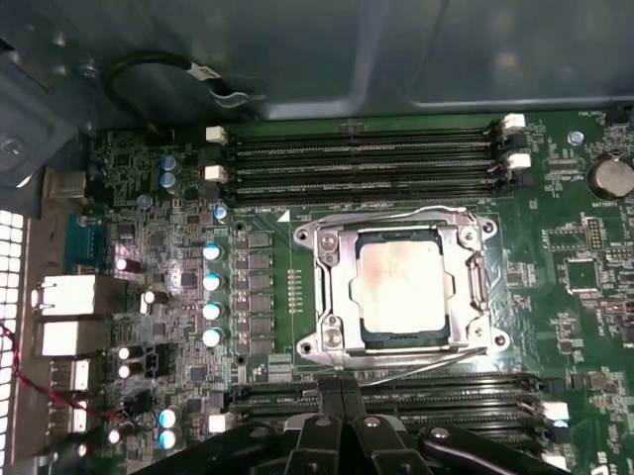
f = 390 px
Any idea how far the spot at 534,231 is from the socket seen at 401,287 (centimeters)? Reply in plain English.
I get 7.7 cm.
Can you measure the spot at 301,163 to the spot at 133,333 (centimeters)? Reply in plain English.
Around 12.0 cm.
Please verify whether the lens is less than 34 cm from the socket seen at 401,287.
yep
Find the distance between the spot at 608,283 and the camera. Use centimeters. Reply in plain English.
About 19.5 cm.
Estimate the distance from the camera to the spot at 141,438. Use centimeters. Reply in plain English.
18.5 cm or so.
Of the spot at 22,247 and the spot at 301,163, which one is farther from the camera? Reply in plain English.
The spot at 301,163.
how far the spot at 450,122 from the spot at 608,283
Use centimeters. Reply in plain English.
About 11.4 cm.
